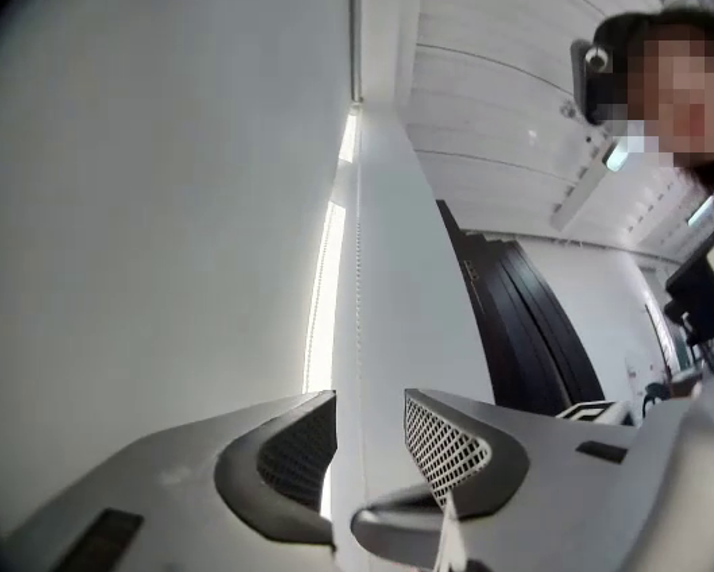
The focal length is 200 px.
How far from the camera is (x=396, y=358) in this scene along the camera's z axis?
23.2cm

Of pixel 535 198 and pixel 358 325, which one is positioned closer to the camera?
pixel 358 325

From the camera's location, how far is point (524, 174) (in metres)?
1.189

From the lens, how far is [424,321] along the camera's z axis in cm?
25.6

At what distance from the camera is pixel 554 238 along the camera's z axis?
4.984 ft

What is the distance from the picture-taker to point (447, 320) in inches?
10.04

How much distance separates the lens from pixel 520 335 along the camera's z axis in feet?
1.272

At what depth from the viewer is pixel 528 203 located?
4.494 ft

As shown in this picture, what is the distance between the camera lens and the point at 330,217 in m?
0.370

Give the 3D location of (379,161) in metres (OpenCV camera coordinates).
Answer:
(0.057, -0.329, 0.487)

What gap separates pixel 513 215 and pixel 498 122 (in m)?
0.842

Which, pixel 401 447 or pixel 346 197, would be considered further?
pixel 346 197

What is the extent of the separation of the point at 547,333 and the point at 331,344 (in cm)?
52.3

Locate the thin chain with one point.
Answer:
[358, 297]

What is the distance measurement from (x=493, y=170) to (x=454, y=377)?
1.656 meters

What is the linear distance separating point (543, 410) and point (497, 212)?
5.620 feet

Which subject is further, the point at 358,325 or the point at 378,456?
the point at 358,325

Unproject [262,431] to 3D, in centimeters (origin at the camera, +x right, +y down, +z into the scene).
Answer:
(-3.6, 5.4, 6.3)
